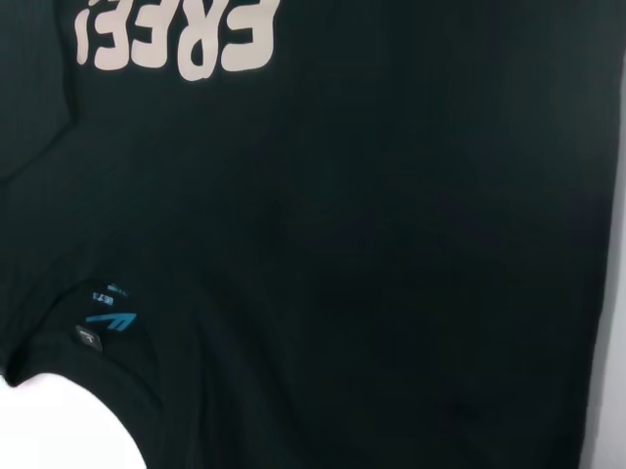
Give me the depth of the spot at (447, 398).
20.6 centimetres.
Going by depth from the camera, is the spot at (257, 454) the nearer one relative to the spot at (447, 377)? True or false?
False.
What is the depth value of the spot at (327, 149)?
25.3 centimetres.
